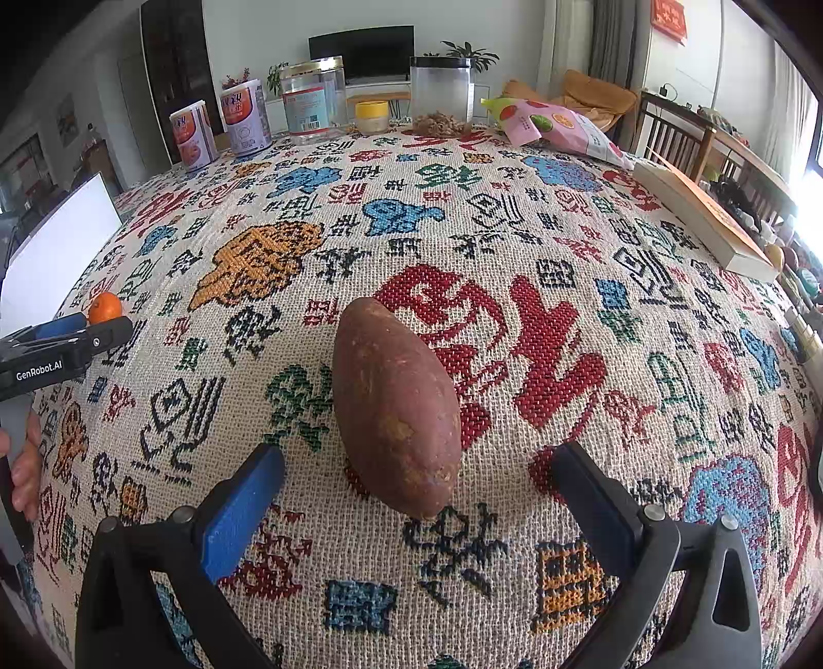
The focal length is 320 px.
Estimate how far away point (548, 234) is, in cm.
19.3
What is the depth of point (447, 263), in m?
0.173
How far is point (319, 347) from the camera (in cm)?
14.0
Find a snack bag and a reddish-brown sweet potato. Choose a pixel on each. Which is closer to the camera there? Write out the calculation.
Snack bag: pixel (524, 121), depth ≈ 28.5 cm
Reddish-brown sweet potato: pixel (395, 400), depth ≈ 8.5 cm
Compare the depths: 8.5 < 28.5
Closer: reddish-brown sweet potato
